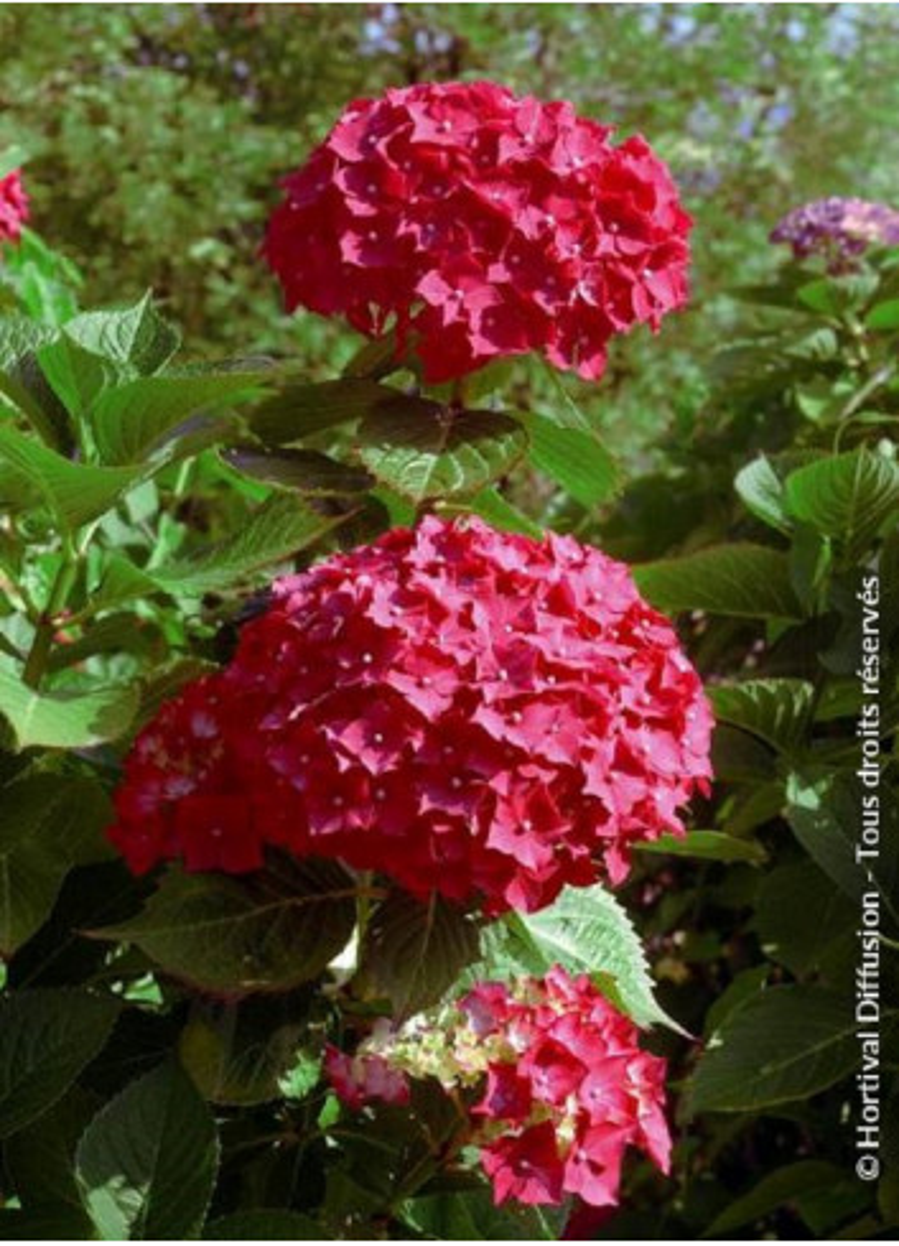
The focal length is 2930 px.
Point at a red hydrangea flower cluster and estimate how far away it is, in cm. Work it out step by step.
Location: (434, 722)
Edge pixels: (128, 768), (699, 686)
Span in the image = √((699 - 128)² + (768 - 686)²) = 577 px
Physical span ≈ 19.2 cm
Depth = focal length × physical span / span in the image = 2930 × 19.2 / 577 = 97.5 cm
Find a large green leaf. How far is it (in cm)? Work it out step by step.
Location: (245, 928)
Edge pixels: (98, 936), (355, 918)
Span in the image = √((355 - 98)² + (936 - 918)²) = 258 px
Physical span ≈ 8.8 cm
Depth = focal length × physical span / span in the image = 2930 × 8.8 / 258 = 99.9 cm
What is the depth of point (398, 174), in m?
1.077
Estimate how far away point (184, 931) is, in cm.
99.3
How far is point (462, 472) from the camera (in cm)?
106.3
